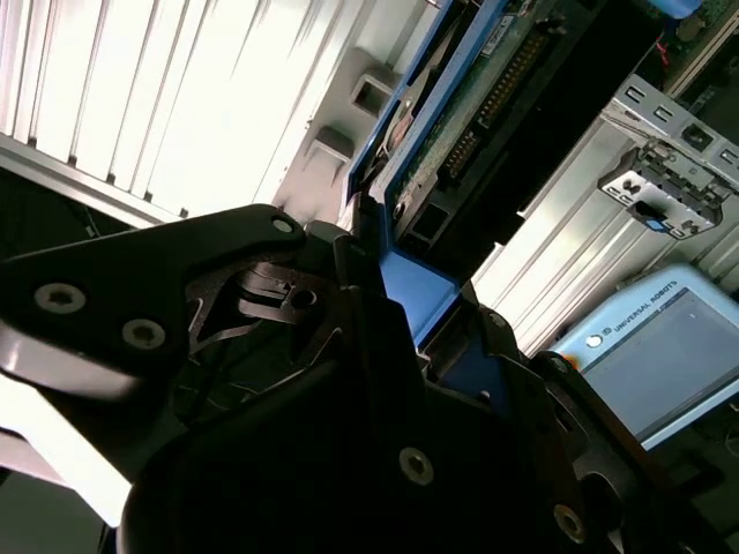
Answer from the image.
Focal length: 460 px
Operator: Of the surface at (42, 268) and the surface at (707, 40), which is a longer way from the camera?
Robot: the surface at (707, 40)
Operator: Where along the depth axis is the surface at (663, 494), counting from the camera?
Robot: Depth: 9.4 cm.
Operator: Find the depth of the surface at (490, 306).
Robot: Around 54.1 cm.
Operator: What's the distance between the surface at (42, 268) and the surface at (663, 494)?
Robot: It's about 12.3 cm.
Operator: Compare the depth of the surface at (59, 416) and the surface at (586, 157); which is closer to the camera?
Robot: The closer one is the surface at (59, 416).
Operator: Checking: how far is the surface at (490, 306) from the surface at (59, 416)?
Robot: Around 51.4 cm, point to point.
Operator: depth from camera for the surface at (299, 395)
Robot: It's 7.6 cm away.
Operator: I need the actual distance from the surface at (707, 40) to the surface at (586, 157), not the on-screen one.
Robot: Around 12.6 cm.
